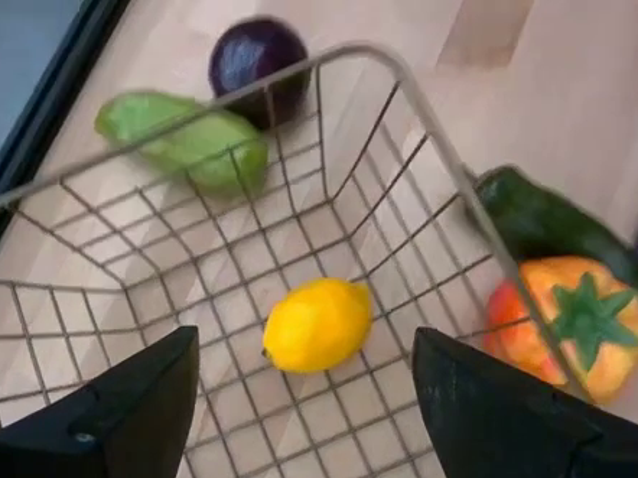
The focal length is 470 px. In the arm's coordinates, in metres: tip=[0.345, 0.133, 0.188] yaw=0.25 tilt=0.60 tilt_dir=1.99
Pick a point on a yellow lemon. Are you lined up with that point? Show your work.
Yellow lemon: pixel (318, 324)
Where the gripper would land if lowered straight down: (320, 365)
Gap right in the image ≈ -0.001 m
Gap up in the image ≈ 0.022 m
Image right, in the arm's axes = (cos(yaw), sin(yaw)) = (cos(0.25), sin(0.25)) = (0.969, 0.247)
Image up, in the arm's axes = (-sin(yaw), cos(yaw)) = (-0.247, 0.969)
Move = gap right × image right + gap up × image up = -0.001 × (0.969, 0.247) + 0.022 × (-0.247, 0.969) = (-0.006, 0.021) m
Target = tip + move = (0.345, 0.133) + (-0.006, 0.021) = (0.339, 0.154) m
Distance to move = √((-0.006)² + 0.021²) = 0.022 m
Lined up (within 0.02 m)? 0.022 ≥ 0.02, so no
